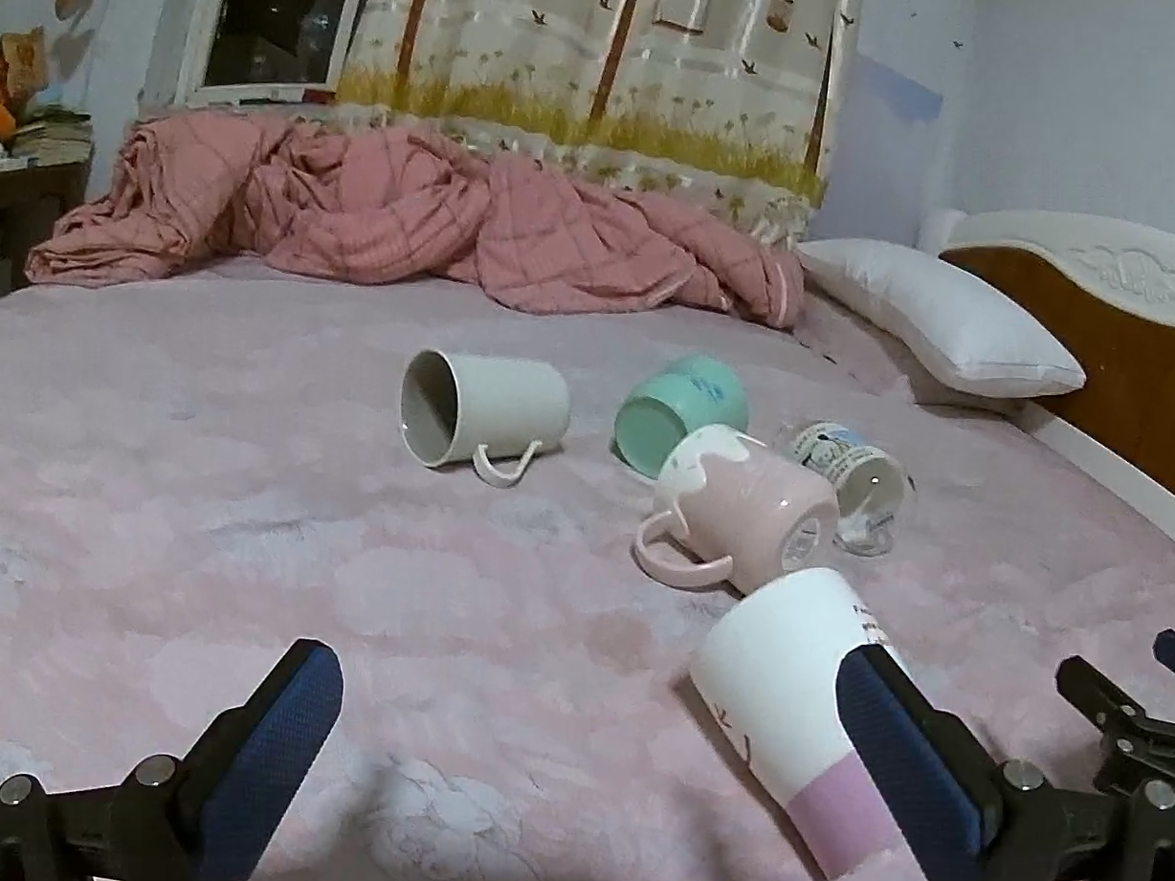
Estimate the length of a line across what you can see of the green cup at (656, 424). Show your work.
Real span ≈ 12.4 cm
Endpoints: (610, 449), (740, 380)
Span in pixels = sqrt((740 - 610)^2 + (449 - 380)^2) = 147 px
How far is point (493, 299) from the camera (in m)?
0.950
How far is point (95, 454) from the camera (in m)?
0.299
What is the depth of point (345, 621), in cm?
24.4
